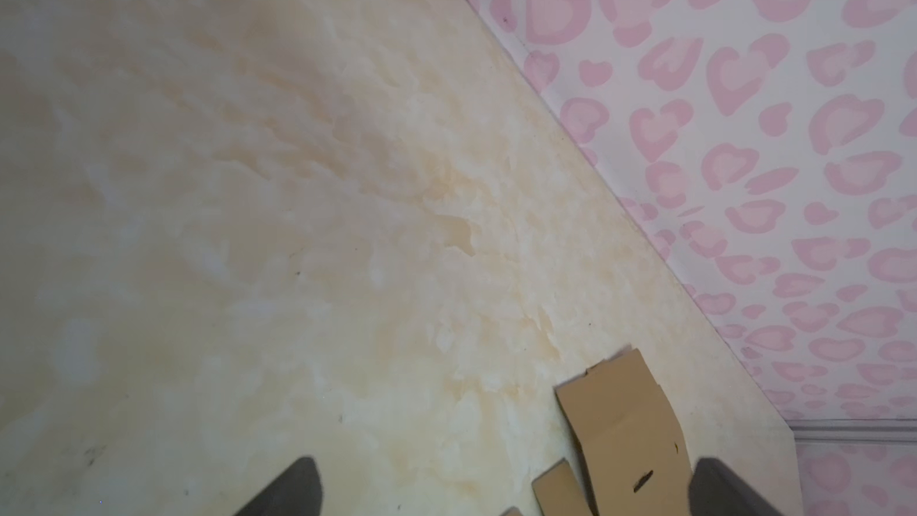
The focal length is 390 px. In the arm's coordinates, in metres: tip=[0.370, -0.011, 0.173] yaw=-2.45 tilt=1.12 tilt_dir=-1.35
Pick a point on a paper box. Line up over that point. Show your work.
Paper box: pixel (618, 452)
Spot straight below the gripper: (285, 477)
Error right in the picture: about 0.275 m
Error up in the picture: about 0.014 m
Picture right, in the arm's axes = (cos(yaw), sin(yaw)) = (cos(-2.45), sin(-2.45)) = (-0.770, -0.638)
Picture up, in the arm's axes = (-sin(yaw), cos(yaw)) = (0.638, -0.770)
Move = error right * picture right + error up * picture up = 0.275 * (-0.770, -0.638) + 0.014 * (0.638, -0.770) = (-0.203, -0.186) m
Target = tip + move = (0.370, -0.011) + (-0.203, -0.186) = (0.167, -0.197) m
Length of the move = sqrt((-0.203)^2 + (-0.186)^2) = 0.275 m
Lined up already (within 0.02 m)? 0.275 >= 0.02, so no
